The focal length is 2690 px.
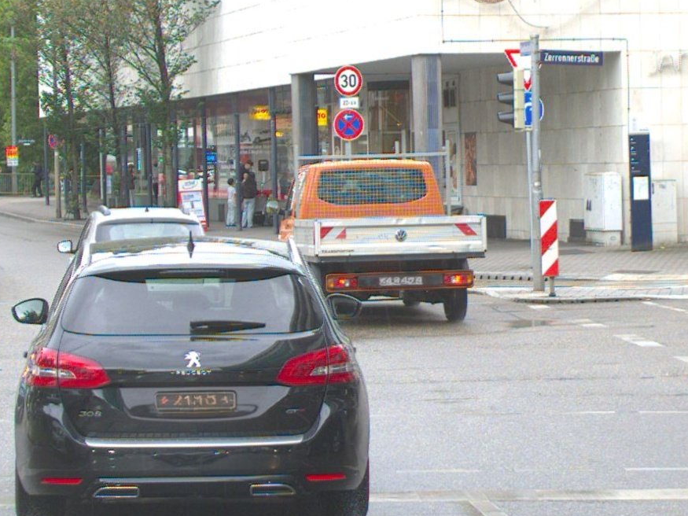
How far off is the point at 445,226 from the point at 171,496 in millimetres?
18443

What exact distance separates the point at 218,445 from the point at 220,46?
6508 centimetres

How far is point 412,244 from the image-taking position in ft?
101

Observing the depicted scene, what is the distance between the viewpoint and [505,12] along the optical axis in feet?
165

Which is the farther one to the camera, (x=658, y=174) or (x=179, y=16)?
(x=179, y=16)

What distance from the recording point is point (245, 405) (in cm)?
1250

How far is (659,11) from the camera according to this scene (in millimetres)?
51158

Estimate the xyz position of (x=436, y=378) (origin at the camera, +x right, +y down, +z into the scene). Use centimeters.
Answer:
(82, 106, 2383)

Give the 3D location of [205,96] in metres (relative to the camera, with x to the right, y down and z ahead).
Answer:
(-3.89, -4.52, 75.83)

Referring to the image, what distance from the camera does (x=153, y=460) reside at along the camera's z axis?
40.6ft

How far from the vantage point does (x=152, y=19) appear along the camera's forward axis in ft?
241

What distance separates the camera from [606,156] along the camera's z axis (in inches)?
2105

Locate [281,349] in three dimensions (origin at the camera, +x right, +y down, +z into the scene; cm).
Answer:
(-29, 43, 1257)

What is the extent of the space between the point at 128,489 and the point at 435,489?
11.2 ft

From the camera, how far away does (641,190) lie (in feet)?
168

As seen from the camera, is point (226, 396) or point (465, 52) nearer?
point (226, 396)

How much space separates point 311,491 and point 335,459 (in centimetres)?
18

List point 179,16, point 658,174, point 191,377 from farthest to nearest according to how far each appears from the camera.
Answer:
point 179,16
point 658,174
point 191,377

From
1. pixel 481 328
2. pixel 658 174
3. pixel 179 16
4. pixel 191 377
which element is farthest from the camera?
pixel 179 16

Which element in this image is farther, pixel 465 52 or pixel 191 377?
pixel 465 52

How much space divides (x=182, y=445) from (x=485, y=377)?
1170cm

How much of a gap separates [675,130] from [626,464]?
1297 inches

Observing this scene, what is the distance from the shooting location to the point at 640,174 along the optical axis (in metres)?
51.1
